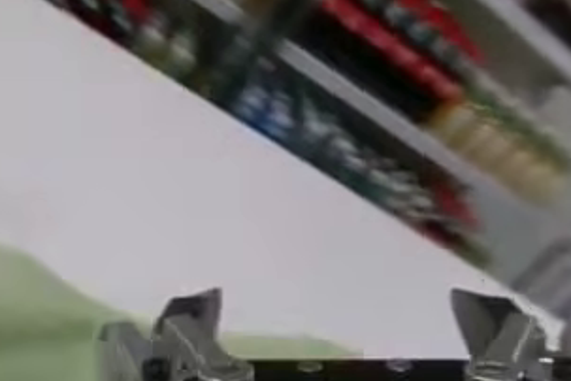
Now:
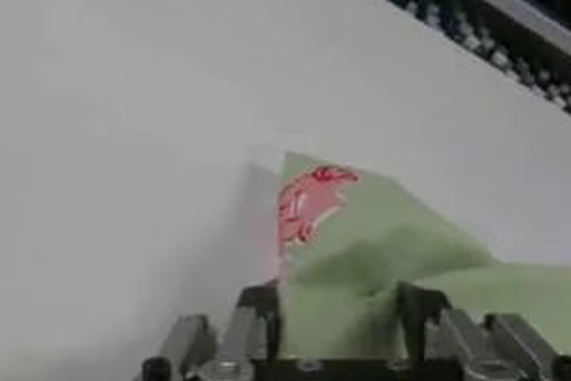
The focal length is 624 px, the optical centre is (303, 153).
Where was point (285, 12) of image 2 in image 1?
[50, 87]
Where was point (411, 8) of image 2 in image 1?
[258, 94]
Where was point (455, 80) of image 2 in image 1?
[241, 161]
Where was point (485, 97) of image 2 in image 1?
[272, 178]
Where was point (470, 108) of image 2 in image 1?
[251, 189]
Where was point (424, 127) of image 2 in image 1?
[190, 206]
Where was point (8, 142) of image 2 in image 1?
out of view
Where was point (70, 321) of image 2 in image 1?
out of view
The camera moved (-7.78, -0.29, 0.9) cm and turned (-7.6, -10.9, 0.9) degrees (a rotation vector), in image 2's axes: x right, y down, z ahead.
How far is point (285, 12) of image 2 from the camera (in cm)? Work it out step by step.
Match in image 1: (50, 87)
Lens distortion: small
Corrected for the turn = (50, 87) rotated by (7.6, 10.9, -0.9) degrees = (174, 11)
Shift in x = 174 - 285 = -111 px
Pixels from centre = 174 - 303 = -129 px
Depth = (focal length × move right - pixels from centre × move ahead) / shift = (624 × (-7.78) - (-129) × 0.9) / (-111) = (-4854.72 - (-116.1)) / (-111) = -4738.62 / (-111) = 42.7 cm
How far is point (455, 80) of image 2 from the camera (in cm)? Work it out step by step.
Match in image 1: (241, 161)
Lens distortion: small
Corrected for the turn = (241, 161) rotated by (7.6, 10.9, -0.9) degrees = (360, 78)
Shift in x = 360 - 455 = -95 px
Pixels from centre = 360 - 303 = 57 px
Depth = (focal length × move right - pixels from centre × move ahead) / shift = (624 × (-7.78) - 57 × 0.9) / (-95) = (-4854.72 - 51.3) / (-95) = -4906.02 / (-95) = 51.6 cm
